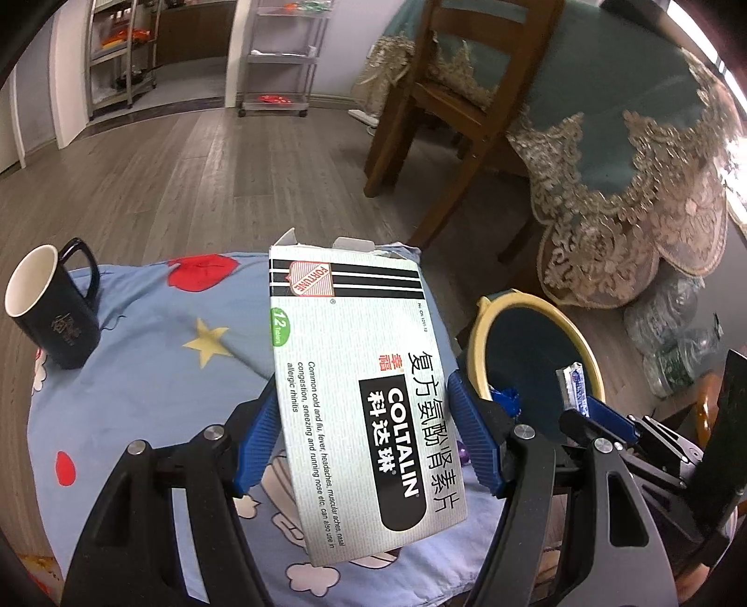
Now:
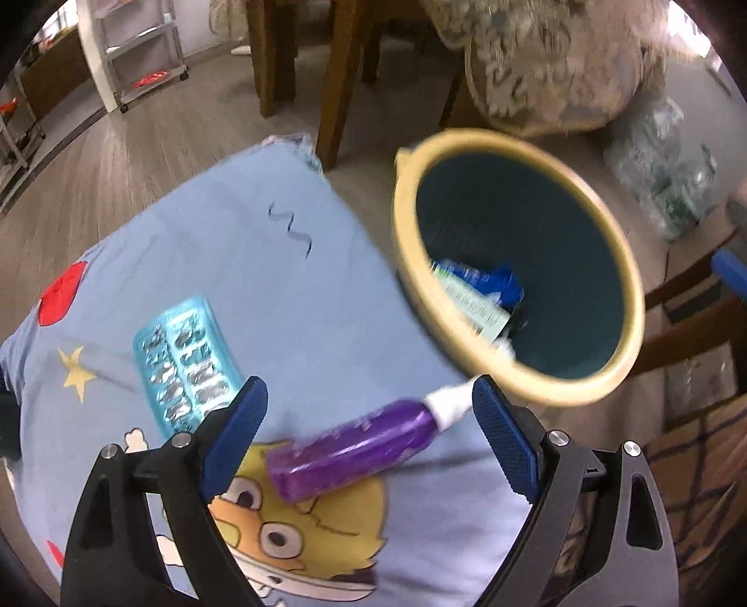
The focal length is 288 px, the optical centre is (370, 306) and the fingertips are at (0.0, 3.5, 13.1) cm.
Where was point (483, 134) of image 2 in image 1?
[538, 299]
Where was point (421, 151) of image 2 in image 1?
[500, 302]
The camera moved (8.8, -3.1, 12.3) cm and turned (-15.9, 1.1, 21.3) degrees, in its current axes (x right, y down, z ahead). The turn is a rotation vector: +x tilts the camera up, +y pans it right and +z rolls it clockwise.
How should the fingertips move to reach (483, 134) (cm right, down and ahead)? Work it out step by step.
In image 1: (538, 299)
Lens distortion: too large to triangulate
Estimated depth ≈ 23.3 cm
Right of the camera ≈ 11.3 cm
Down from the camera ≈ -17.0 cm
From the fingertips = (right, down, depth) - fingertips = (11.3, -17.0, 23.3) - (0.0, 3.5, 13.1) = (11.3, -20.5, 10.2) cm
Is that point where the fingertips would close? no
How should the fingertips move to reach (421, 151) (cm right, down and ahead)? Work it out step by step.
In image 1: (500, 302)
Lens distortion: too large to triangulate
Estimated depth ≈ 20.7 cm
Right of the camera ≈ 4.2 cm
Down from the camera ≈ -12.5 cm
From the fingertips = (right, down, depth) - fingertips = (4.2, -12.5, 20.7) - (0.0, 3.5, 13.1) = (4.2, -16.0, 7.6) cm
Is that point where the fingertips would close? no
